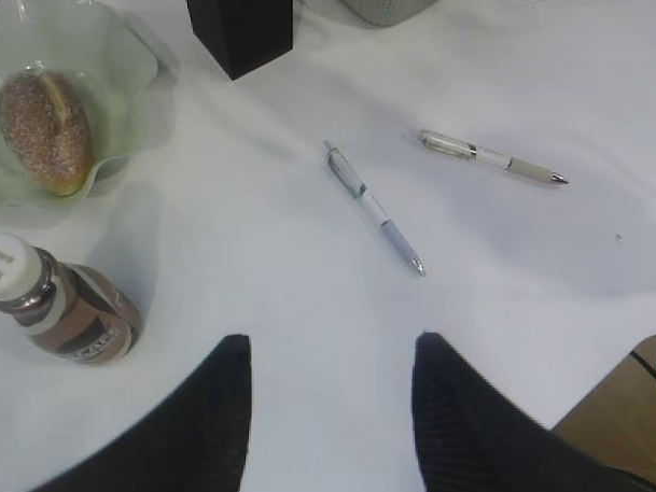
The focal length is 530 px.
> Quick one: the spot at pixel <113, 238> or the spot at pixel <60, 457>, which is farther out from the camera?
The spot at pixel <113, 238>.
> What's the range from the camera to the spot at pixel <80, 84>? A rough figure will do.
Approx. 48 cm.
> Please report the distance between the lens and the spot at pixel <562, 474>. A rough figure will do.
Approx. 7 cm.
> From where this photo was taken, how far away is the spot at pixel <176, 417>? A rough figure will do.
Approx. 8 cm.
> The spot at pixel <176, 417> and the spot at pixel <562, 474>: distance? A rough figure will do.
Approx. 6 cm.
> Can you estimate how far the spot at pixel <501, 283> is from the spot at pixel <80, 84>? A rough figure will do.
Approx. 41 cm.
> Distance of the spot at pixel <501, 283> from the lens? A rough figure will do.
Approx. 45 cm.
